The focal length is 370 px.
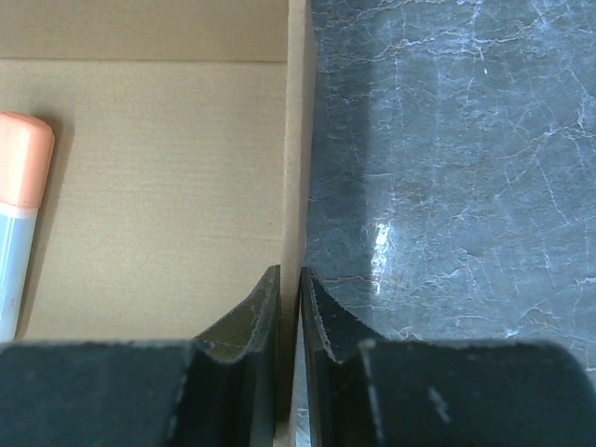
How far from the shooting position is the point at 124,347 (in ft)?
0.112

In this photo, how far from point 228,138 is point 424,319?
0.123 meters

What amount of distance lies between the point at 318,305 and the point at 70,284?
0.137 meters

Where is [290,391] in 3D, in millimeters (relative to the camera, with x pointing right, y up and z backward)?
(-2, -52, -113)

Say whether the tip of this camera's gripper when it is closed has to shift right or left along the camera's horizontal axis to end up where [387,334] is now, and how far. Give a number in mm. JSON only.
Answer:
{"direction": "right", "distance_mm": 45}

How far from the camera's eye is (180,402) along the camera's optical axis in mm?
34

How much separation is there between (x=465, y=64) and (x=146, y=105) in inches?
5.56

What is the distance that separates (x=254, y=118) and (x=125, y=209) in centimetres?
7.3

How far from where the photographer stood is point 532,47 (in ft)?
0.496

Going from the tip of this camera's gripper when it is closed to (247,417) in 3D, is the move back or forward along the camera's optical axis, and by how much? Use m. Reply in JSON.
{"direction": "back", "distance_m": 0.090}

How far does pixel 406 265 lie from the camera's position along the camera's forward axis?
0.549 ft

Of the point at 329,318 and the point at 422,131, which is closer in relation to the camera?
the point at 329,318

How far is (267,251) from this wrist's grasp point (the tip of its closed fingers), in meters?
0.023

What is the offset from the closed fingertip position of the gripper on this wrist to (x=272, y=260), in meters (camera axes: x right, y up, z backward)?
(-0.009, 0.004, -0.018)

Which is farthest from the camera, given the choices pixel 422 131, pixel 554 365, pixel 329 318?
pixel 422 131

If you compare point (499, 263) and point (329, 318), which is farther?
point (499, 263)

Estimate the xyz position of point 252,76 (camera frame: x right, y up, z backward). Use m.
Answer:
(-0.019, 0.065, -0.160)

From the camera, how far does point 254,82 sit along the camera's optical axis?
0.527ft

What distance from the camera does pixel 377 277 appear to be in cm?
16.9

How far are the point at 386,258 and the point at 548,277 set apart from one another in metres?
0.072

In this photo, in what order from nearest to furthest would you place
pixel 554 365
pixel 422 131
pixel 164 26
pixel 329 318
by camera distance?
pixel 554 365
pixel 329 318
pixel 164 26
pixel 422 131

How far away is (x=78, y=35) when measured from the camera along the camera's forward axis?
0.473 feet

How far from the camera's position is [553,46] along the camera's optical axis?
150 millimetres

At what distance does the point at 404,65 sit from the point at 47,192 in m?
0.173

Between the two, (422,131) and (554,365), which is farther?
(422,131)

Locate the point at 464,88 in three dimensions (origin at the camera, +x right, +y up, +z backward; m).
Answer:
(0.072, 0.059, -0.156)

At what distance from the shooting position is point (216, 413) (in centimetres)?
4.8
